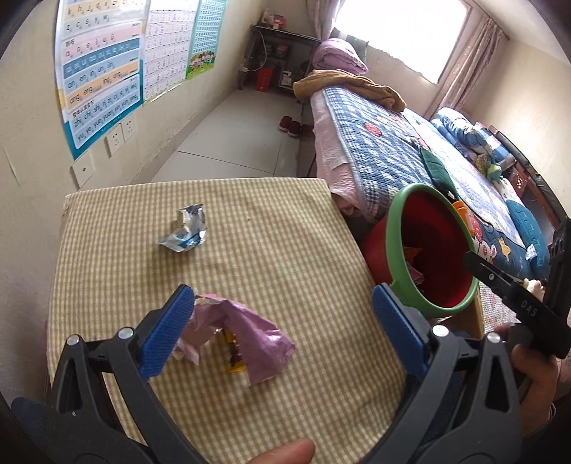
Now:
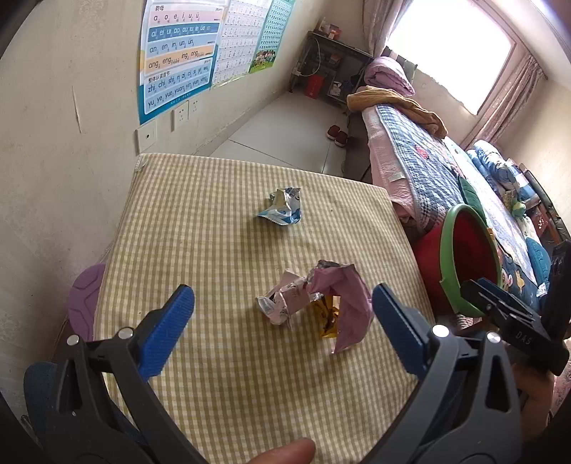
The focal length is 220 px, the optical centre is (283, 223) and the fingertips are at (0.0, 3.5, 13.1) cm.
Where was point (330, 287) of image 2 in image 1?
[220, 322]
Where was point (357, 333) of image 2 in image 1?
[269, 365]
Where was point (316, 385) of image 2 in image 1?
[238, 417]
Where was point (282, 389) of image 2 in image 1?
[201, 421]
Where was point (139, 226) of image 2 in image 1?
[65, 271]
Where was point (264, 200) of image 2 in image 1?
[171, 222]
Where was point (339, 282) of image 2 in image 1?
[225, 318]
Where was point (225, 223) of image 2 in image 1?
[132, 256]
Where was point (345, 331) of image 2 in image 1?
[255, 364]
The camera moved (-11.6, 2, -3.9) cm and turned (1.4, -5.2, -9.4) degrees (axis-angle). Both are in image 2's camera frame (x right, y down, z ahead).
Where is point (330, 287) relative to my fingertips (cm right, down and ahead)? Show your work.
Match in image 1: (220, 322)
Lens distortion: too large to triangulate
Depth by eye ≈ 23.3 cm
Right of the camera ≈ 5.2 cm
Down from the camera ≈ 7.1 cm
From the fingertips = (right, down, depth) - fingertips = (5.2, 7.1, 23.3) - (0.0, 3.5, 13.1) = (5.2, 3.6, 10.2) cm
Is that point where the fingertips would close? no
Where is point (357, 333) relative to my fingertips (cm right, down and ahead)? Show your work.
Match in image 1: (269, 365)
Lens distortion: too large to triangulate
Depth by eye ≈ 23.5 cm
Right of the camera ≈ 9.0 cm
Down from the camera ≈ 13.5 cm
From the fingertips = (right, down, depth) - fingertips = (9.0, 13.5, 23.5) - (0.0, 3.5, 13.1) = (9.0, 10.0, 10.4) cm
Is that point where the fingertips would close? no
